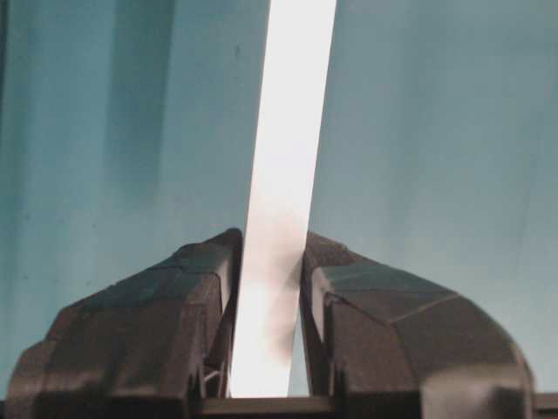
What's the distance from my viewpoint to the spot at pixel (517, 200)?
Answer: Looking through the camera, the spot at pixel (517, 200) is about 34.7 cm away.
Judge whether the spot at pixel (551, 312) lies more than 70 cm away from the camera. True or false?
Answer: false
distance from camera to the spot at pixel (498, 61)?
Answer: In camera coordinates, the spot at pixel (498, 61) has a depth of 33.4 cm.
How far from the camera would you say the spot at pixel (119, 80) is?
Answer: The range from the camera to the spot at pixel (119, 80) is 32.8 cm.
